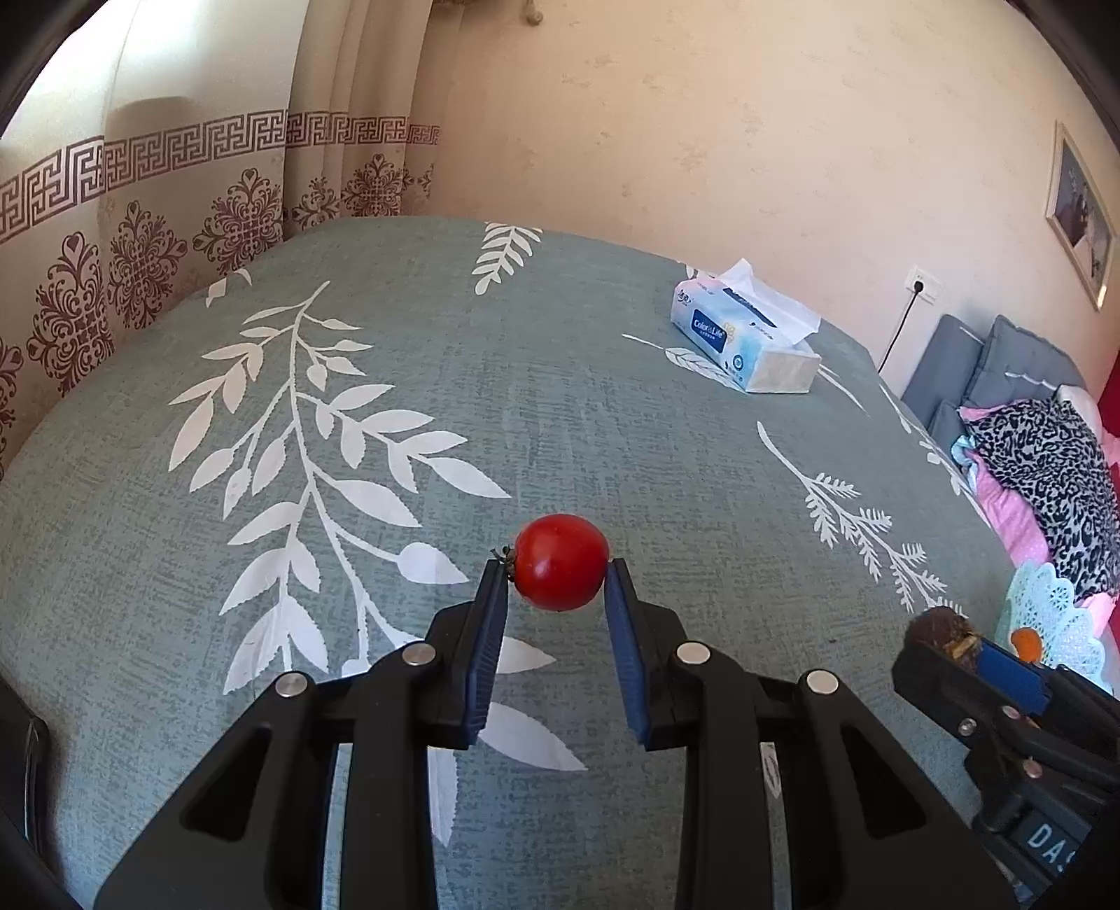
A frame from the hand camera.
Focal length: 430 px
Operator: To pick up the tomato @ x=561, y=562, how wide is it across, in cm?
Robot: 2.9 cm
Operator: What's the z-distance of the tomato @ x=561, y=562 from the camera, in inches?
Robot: 4.4 in
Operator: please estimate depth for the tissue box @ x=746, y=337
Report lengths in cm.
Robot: 30.4 cm
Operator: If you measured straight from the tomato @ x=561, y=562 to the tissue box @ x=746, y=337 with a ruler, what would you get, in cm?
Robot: 27.2 cm
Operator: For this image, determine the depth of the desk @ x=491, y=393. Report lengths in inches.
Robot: 9.8 in
